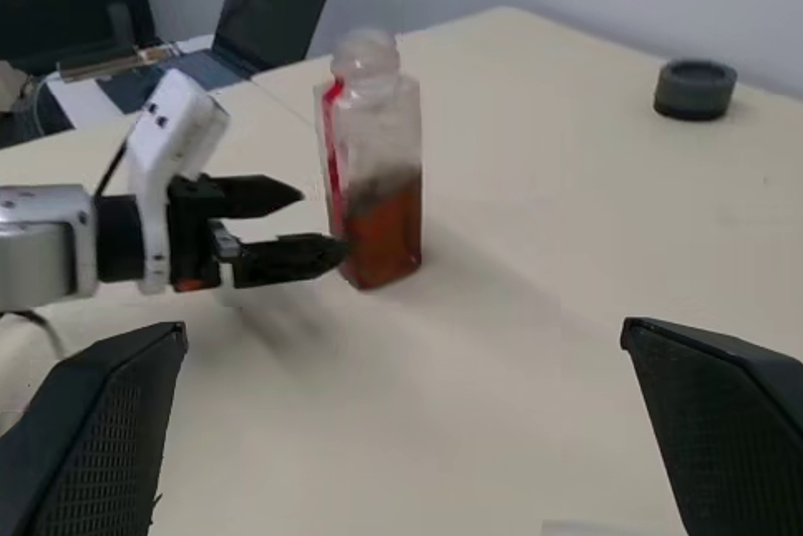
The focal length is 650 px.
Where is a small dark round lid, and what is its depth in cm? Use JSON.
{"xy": [697, 88], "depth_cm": 55.1}
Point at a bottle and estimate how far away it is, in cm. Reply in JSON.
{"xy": [369, 118], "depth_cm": 35.3}
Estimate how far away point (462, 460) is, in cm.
31.4
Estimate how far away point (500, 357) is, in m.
0.365
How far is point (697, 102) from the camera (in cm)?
55.6
